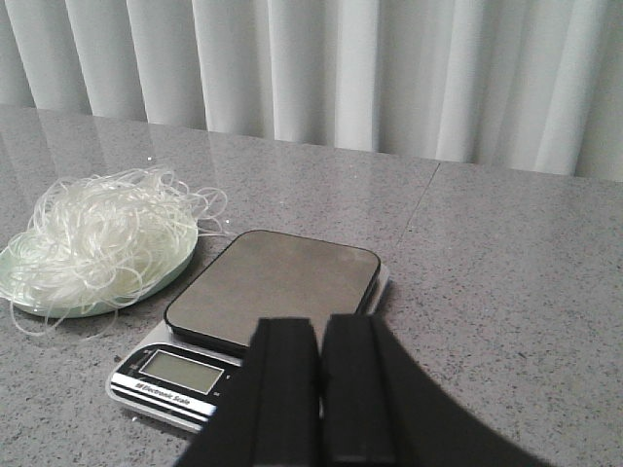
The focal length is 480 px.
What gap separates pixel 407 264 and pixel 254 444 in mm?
409

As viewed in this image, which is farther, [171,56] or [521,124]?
[171,56]

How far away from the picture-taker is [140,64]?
82.4 cm

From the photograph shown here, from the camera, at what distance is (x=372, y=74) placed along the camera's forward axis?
0.685 meters

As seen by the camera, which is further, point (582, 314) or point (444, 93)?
point (444, 93)

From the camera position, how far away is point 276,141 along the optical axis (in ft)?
2.487

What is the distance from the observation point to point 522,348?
36.7cm

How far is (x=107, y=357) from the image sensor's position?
367 mm

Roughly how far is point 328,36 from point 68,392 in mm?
569

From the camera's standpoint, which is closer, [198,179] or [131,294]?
[131,294]

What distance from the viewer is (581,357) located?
1.174 feet

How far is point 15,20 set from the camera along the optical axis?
879 mm

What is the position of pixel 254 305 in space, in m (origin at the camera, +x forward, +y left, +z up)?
(0.361, 0.041, -0.063)

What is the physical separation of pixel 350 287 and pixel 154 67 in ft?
2.057

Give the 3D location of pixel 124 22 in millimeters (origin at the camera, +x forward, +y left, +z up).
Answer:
(831, 317, 343)

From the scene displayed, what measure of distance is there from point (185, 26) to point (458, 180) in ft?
1.650

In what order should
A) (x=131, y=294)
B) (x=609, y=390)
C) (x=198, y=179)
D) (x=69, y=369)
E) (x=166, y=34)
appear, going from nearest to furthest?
(x=609, y=390)
(x=69, y=369)
(x=131, y=294)
(x=198, y=179)
(x=166, y=34)

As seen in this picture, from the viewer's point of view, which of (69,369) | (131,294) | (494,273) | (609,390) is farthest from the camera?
(494,273)

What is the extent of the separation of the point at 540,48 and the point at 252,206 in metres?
0.416

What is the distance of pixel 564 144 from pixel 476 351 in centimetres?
39.2

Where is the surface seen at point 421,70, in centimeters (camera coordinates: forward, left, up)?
(68.0, -15.9, 21.4)

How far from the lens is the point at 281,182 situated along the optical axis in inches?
24.70

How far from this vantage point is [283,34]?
70.5cm
